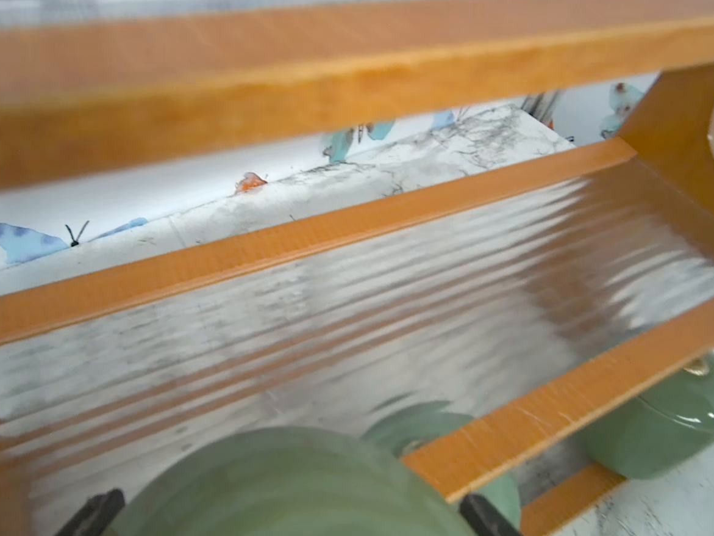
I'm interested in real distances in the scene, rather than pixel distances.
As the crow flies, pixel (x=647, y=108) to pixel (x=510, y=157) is 29.2 centimeters.
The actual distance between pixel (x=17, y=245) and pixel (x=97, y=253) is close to 6.7 centimeters.
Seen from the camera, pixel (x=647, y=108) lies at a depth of 35.0 centimeters.
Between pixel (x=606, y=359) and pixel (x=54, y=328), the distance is 25.7 centimeters.
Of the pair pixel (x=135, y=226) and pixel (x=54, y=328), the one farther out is pixel (x=135, y=226).
